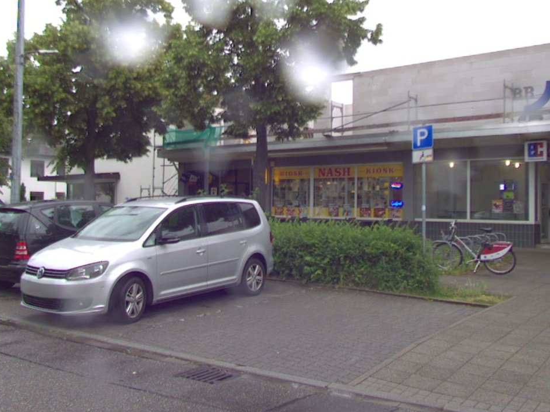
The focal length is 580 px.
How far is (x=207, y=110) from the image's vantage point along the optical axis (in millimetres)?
18535

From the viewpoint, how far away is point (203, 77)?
15.5 metres

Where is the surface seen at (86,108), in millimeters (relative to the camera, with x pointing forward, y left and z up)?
(22506, 7502, 3758)

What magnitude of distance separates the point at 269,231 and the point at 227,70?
7164mm

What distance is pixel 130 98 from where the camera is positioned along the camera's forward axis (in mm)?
23521

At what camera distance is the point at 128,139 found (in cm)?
2527

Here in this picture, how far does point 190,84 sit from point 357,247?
758cm

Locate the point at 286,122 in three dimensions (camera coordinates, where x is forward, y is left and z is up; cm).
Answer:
(1937, -34, 272)

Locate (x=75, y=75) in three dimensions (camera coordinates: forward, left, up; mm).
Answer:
(22843, 8098, 5148)

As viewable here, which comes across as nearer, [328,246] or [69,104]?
[328,246]

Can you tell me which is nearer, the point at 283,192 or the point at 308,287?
the point at 308,287

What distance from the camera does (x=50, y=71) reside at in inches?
775

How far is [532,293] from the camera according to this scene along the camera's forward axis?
10122 millimetres

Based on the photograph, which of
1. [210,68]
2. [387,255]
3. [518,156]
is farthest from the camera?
[518,156]

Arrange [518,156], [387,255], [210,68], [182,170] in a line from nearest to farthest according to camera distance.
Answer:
1. [387,255]
2. [210,68]
3. [518,156]
4. [182,170]

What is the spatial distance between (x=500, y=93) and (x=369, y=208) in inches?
243

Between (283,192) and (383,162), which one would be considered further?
(283,192)

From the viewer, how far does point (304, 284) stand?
35.6 feet

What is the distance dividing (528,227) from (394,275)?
1069cm

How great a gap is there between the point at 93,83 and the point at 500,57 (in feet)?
48.4

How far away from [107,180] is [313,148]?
18.0m

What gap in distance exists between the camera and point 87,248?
24.5 feet

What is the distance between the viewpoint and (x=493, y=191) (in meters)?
20.0
